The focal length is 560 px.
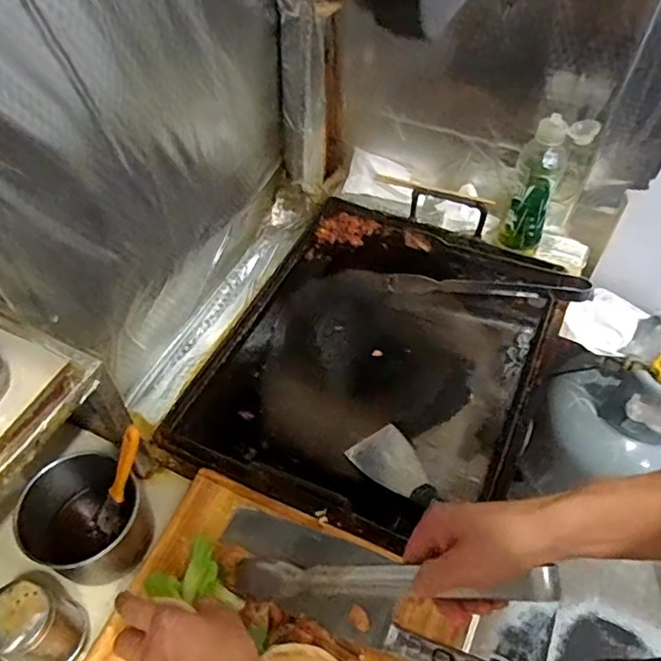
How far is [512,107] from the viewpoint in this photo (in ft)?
2.847

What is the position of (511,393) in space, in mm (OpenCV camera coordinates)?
(243, 84, 752)

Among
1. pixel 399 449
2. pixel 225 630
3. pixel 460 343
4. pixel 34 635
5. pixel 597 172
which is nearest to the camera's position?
pixel 225 630

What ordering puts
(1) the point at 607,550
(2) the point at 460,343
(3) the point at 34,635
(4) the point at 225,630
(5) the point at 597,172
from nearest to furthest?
(1) the point at 607,550 → (4) the point at 225,630 → (3) the point at 34,635 → (2) the point at 460,343 → (5) the point at 597,172

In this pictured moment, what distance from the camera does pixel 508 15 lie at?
30.35 inches

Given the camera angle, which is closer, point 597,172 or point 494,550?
point 494,550

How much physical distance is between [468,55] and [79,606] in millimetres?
881

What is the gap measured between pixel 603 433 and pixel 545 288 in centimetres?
40.7

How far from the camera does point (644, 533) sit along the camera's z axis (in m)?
0.394

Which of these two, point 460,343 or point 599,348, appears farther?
point 599,348

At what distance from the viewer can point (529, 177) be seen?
0.830m

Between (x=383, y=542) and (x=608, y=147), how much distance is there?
0.696 metres

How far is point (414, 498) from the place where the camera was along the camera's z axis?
0.641m

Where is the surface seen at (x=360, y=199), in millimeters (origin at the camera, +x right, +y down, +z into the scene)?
(54, -239, 1039)

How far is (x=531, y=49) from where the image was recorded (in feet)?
2.594

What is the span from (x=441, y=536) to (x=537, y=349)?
42.0 centimetres

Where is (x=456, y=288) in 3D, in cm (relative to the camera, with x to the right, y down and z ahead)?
(18.8, -6.2, 84.7)

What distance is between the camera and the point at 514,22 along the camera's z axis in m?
0.773

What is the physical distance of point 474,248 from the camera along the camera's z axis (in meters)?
0.877

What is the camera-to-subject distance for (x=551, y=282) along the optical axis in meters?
0.829

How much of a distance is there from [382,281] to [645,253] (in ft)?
1.671

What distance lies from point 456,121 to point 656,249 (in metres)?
0.430

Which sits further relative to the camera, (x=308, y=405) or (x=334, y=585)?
(x=308, y=405)
